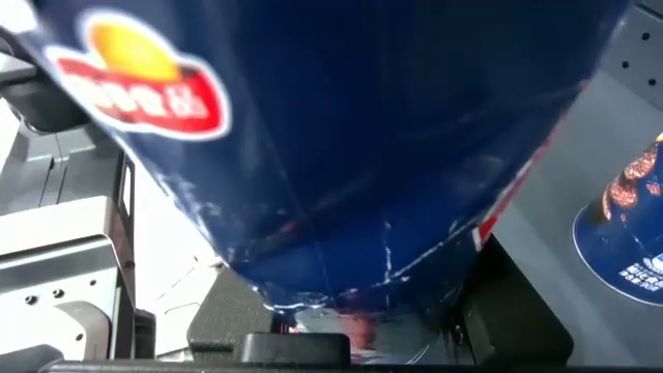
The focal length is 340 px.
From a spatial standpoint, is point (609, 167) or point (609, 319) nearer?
point (609, 319)

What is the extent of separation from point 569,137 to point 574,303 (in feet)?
0.446

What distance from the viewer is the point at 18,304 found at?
1.076ft

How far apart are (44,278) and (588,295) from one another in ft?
1.504

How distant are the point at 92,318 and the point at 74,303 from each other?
0.028 metres

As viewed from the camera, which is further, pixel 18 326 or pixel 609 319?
pixel 18 326

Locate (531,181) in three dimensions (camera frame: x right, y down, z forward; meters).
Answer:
(0.143, -0.002, 0.240)

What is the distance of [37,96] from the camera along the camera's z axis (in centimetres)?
38.5

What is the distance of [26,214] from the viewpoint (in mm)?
356

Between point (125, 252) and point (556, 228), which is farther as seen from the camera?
point (125, 252)

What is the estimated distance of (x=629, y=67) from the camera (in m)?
0.279

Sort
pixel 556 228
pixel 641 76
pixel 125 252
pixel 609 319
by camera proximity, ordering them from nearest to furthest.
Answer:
pixel 609 319
pixel 556 228
pixel 641 76
pixel 125 252

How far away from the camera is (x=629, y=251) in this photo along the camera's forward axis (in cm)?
16.8

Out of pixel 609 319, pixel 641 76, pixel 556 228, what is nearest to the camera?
pixel 609 319

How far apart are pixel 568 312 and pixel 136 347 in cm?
36.4

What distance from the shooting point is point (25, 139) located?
412mm

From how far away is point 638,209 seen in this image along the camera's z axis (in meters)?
0.158

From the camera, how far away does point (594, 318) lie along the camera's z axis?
0.587 ft

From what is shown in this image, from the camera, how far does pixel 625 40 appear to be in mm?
279

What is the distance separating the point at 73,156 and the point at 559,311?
49.0 cm

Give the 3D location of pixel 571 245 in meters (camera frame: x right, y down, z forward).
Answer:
(0.145, 0.036, 0.204)

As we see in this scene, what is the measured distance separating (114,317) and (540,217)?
0.376m

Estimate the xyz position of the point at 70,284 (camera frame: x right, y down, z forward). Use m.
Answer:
(-0.261, 0.100, 0.341)
